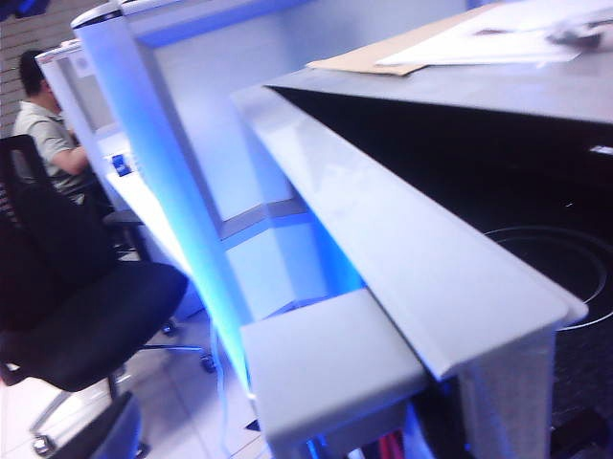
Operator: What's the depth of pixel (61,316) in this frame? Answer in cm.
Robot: Its depth is about 125.7 centimetres.
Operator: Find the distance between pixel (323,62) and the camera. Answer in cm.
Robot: It's 37.9 centimetres away.
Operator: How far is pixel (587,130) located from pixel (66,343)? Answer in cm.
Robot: About 128.2 centimetres.
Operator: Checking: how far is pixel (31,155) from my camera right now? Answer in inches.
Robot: 49.7 inches.
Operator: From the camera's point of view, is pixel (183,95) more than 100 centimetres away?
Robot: no
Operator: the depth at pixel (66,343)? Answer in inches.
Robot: 45.1 inches, roughly.
